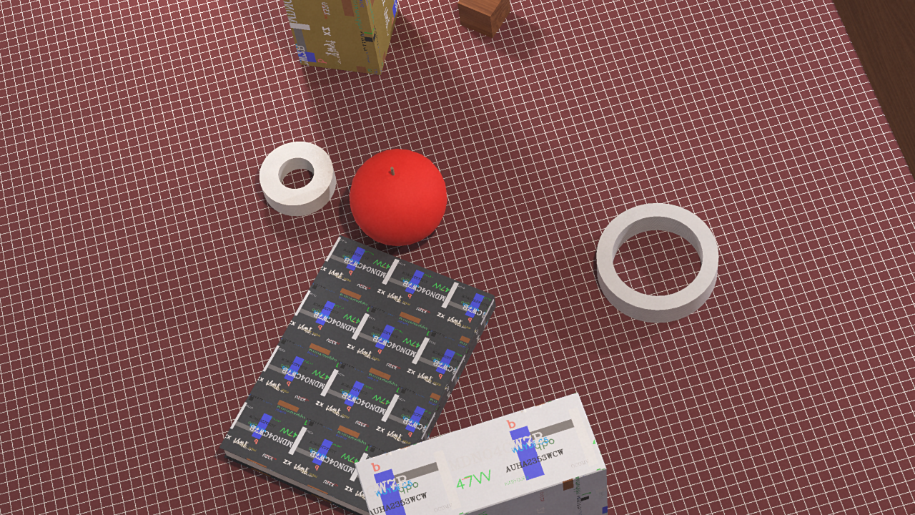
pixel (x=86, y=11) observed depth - 1.8 m
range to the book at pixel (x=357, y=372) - 1.5 m
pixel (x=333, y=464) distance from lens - 1.5 m
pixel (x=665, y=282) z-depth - 1.6 m
